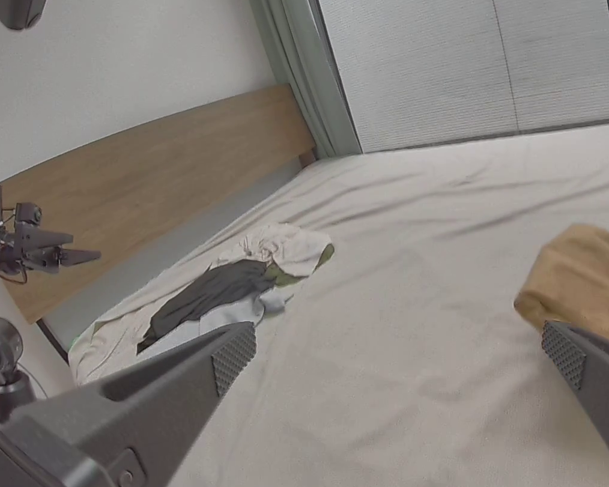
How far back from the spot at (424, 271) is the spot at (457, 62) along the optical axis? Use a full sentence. The distance from the camera to the spot at (457, 62) exceeds that to the spot at (424, 271) by 517mm.
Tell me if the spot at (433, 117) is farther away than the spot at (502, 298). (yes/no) yes
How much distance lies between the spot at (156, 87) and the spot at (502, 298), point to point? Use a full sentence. The estimated distance from the spot at (502, 298) to the spot at (156, 87) is 1384mm.
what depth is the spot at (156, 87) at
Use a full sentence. The spot at (156, 87) is at a depth of 1166mm.
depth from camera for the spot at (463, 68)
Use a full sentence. The camera sees the spot at (463, 68) at a depth of 1117mm.
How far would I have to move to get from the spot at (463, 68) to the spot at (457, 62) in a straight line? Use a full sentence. Taking depth into account, the spot at (463, 68) and the spot at (457, 62) are 38mm apart.
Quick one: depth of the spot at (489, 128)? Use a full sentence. Measured from the camera, the spot at (489, 128) is 1180mm away.
